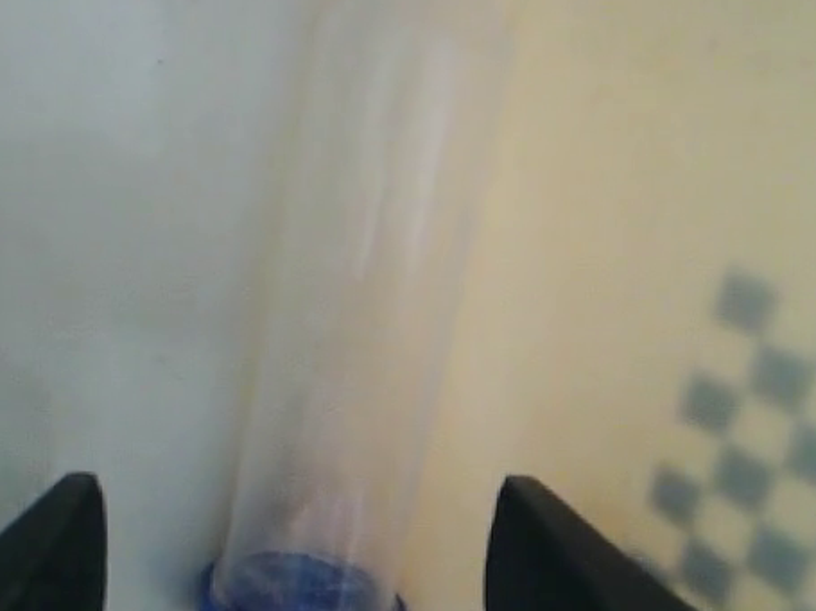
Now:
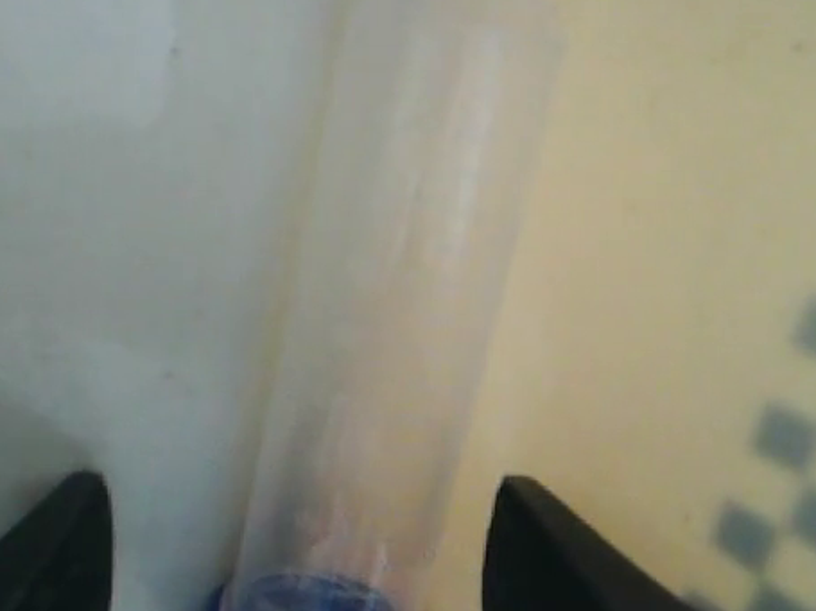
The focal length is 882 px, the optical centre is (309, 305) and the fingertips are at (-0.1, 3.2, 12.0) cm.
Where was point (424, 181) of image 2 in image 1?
[389, 180]
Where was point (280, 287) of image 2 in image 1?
[261, 281]
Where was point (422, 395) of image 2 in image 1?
[392, 379]
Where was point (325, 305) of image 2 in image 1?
[303, 297]
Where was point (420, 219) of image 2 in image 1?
[386, 215]
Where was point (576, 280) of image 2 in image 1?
[525, 267]
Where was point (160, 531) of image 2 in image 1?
[156, 511]
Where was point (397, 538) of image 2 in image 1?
[371, 511]
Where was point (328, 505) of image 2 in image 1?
[308, 483]
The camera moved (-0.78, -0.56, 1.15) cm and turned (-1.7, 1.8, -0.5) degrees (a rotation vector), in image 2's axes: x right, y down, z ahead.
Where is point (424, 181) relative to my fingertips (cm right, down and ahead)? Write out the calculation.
In image 1: (389, 180)
Lens distortion: small
With the camera's turn undone = (389, 180) rotated by (1.7, -1.8, 0.5) degrees = (363, 154)
Parallax in x = 363 − 424 = -61 px
Pixels from centre = 363 − 309 = 54 px
Depth = (focal length × move right − pixels from centre × move ahead) ÷ parallax = (882 × (-0.78) − 54 × 1.15) ÷ (-61) = (-687.96 − 62.1) ÷ (-61) = -750.06 ÷ (-61) = 12.3 cm
Right of the camera = (x − centre x) × depth ÷ focal length = (424 − 309) × 12.3 ÷ 882 = 1.6 cm
Down from the camera = (y − centre y) × depth ÷ focal length = (181 − 305) × 12.3 ÷ 882 = -1.7 cm
From the fingertips = (right, down, depth) − fingertips = (1.6, -1.7, 12.3) − (-0.1, 3.2, 12.0) = (1.7, -4.9, 0.3) cm
Between the fingers? no
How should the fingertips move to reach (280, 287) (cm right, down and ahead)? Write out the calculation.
In image 1: (261, 281)
Lens distortion: small
With the camera's turn undone = (261, 281) rotated by (1.7, -1.8, 0.5) degrees = (233, 254)
Parallax in x = 233 − 280 = -47 px
Pixels from centre = 233 − 309 = -76 px
Depth = (focal length × move right − pixels from centre × move ahead) ÷ parallax = (882 × (-0.78) − (-76) × 1.15) ÷ (-47) = (-687.96 − (-87.4)) ÷ (-47) = -600.56 ÷ (-47) = 12.8 cm
Right of the camera = (x − centre x) × depth ÷ focal length = (280 − 309) × 12.8 ÷ 882 = -0.4 cm
Down from the camera = (y − centre y) × depth ÷ focal length = (287 − 305) × 12.8 ÷ 882 = -0.3 cm
From the fingertips = (right, down, depth) − fingertips = (-0.4, -0.3, 12.8) − (-0.1, 3.2, 12.0) = (-0.3, -3.5, 0.8) cm
Between the fingers? no
